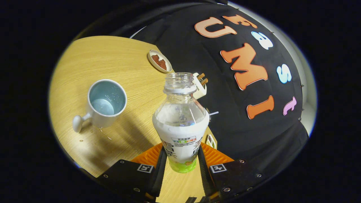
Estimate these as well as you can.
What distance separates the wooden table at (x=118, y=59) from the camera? 27.5 cm
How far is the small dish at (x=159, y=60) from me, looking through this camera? 55.3 cm
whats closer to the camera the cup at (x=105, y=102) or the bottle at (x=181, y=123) The bottle
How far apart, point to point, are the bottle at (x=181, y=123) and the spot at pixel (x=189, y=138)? 1.9 cm
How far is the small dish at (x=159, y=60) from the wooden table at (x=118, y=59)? 32.6 cm
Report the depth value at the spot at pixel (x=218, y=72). 57.7 cm
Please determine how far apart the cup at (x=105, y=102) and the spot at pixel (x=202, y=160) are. 25.2 cm
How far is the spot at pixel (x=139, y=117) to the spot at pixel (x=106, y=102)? 11.7 cm
